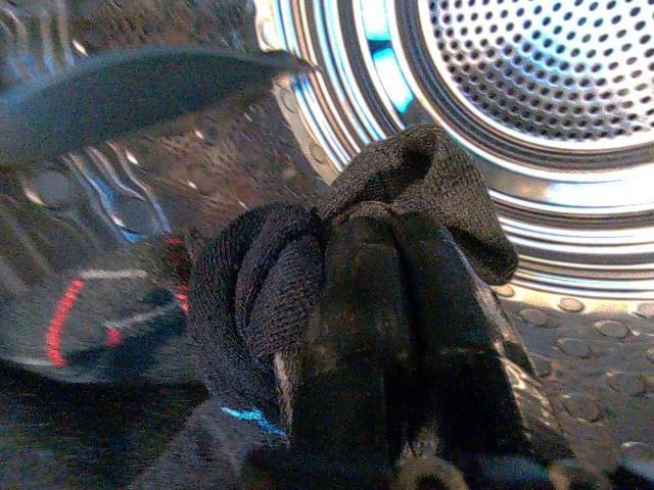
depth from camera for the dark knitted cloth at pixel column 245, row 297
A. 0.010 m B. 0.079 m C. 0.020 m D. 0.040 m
B.
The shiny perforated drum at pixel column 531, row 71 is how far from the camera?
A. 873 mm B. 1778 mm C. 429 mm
C.
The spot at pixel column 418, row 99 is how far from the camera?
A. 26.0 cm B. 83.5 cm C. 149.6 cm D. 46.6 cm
D.
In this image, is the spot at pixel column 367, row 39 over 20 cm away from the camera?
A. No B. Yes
B.
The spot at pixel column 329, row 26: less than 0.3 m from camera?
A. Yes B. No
B.
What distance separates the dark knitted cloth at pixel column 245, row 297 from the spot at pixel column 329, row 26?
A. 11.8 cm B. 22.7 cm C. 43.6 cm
C.
